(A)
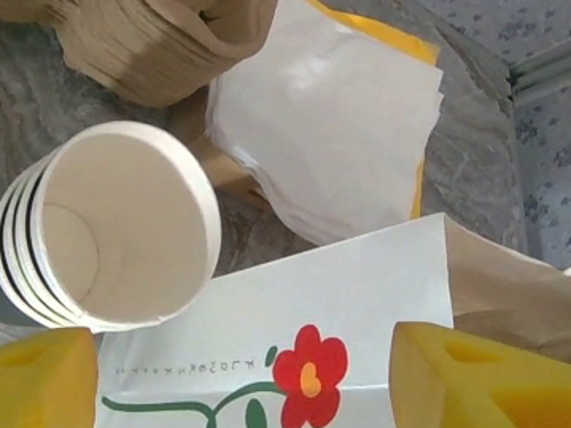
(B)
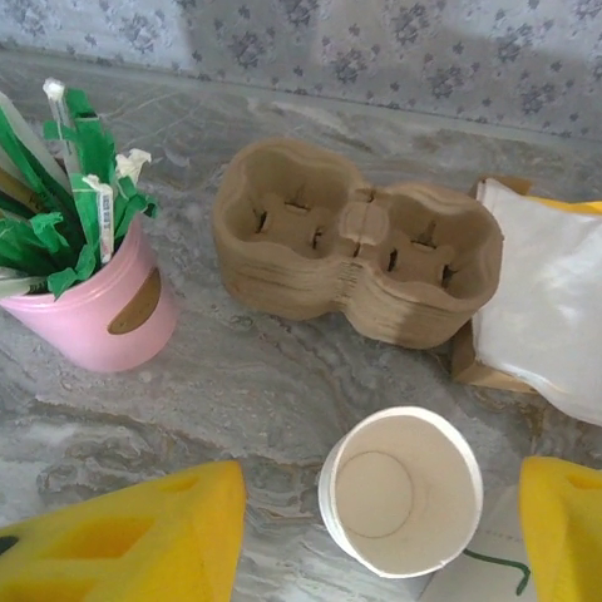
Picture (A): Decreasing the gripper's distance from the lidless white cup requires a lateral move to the left.
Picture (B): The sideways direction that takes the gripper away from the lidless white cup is left.
